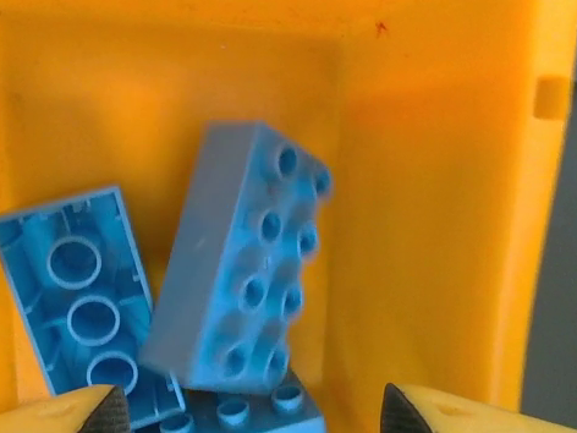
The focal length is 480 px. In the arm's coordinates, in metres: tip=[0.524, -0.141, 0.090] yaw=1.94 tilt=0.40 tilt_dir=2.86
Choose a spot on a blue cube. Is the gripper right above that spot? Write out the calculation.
Blue cube: at (69, 252)
Where the gripper would land: (232, 366)
Gap right in the picture ≈ -0.037 m
Gap up in the picture ≈ 0.026 m
Picture right, in the arm's axes = (cos(yaw), sin(yaw)) = (cos(1.94), sin(1.94)) = (-0.361, 0.933)
Picture up, in the arm's axes = (-sin(yaw), cos(yaw)) = (-0.933, -0.361)
Move = gap right · picture right + gap up · picture up = -0.037 · (-0.361, 0.933) + 0.026 · (-0.933, -0.361) = (-0.011, -0.044) m
New position = tip + move = (0.524, -0.141) + (-0.011, -0.044) = (0.513, -0.185) m
Length of the move = √((-0.011)² + (-0.044)²) = 0.045 m
Lined up (within 0.02 m)? 0.045 ≥ 0.02, so no
